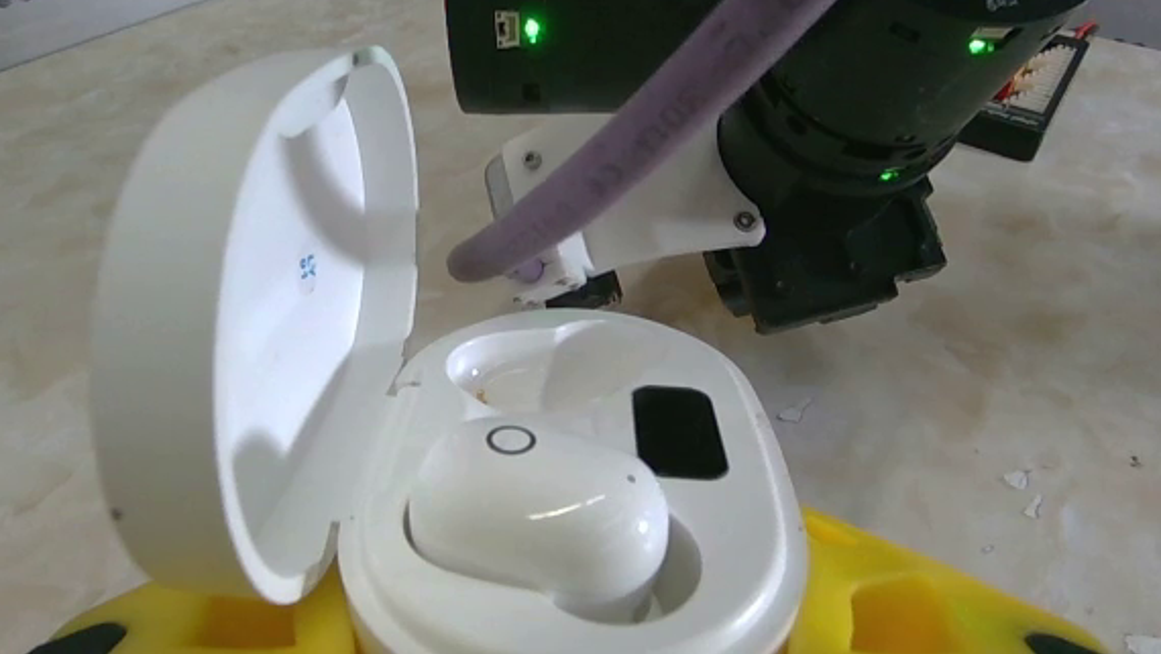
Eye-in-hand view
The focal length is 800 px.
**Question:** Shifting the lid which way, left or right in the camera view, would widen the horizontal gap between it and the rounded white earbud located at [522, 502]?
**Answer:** left

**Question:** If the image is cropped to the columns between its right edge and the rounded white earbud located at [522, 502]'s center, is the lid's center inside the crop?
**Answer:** no

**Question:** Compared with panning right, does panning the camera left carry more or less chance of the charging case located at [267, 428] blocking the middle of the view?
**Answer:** more

